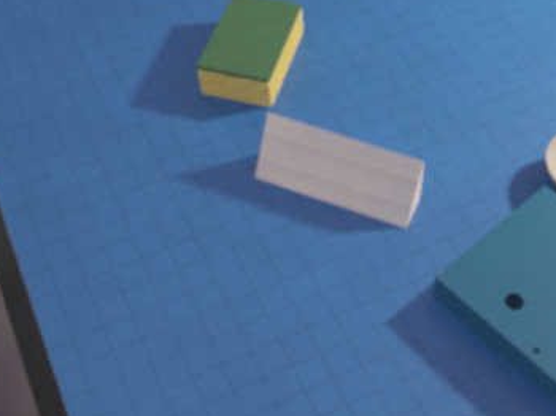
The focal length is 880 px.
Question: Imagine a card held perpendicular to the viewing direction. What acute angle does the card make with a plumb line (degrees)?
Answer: Around 54 degrees.

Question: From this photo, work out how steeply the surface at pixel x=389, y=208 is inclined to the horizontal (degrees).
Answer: Around 57 degrees.

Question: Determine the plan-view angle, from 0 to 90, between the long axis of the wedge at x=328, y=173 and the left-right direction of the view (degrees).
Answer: Around 25 degrees.

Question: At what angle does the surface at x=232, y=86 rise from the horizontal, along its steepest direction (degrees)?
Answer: Around 89 degrees.

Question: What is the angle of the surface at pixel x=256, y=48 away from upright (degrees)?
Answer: Around 90 degrees.

